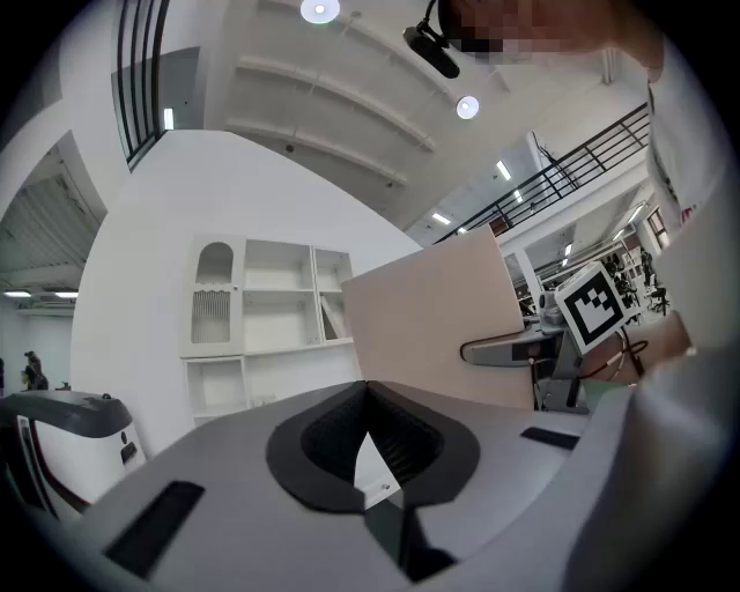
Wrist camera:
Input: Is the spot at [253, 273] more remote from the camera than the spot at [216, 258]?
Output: Yep.
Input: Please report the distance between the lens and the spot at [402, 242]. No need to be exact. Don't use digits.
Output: Eighty-one inches.
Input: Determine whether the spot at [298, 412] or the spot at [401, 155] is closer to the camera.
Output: The spot at [298, 412].
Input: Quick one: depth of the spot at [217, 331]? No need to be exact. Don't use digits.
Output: Twenty-four inches.
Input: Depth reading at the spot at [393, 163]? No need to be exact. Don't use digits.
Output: One hundred fifty-five inches.
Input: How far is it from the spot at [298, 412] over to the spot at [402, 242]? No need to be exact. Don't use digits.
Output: Eighty-five inches.
